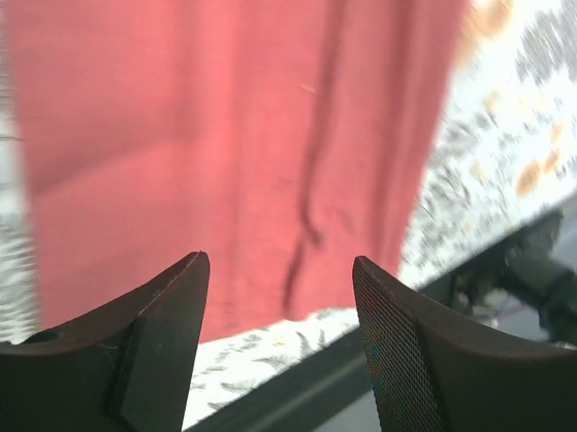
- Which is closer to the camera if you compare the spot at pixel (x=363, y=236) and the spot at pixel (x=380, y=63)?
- the spot at pixel (x=380, y=63)
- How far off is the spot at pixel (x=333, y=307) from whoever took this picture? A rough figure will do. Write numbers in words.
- thirty-five centimetres
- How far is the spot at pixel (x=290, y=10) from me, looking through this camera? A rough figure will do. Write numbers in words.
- twenty-one centimetres
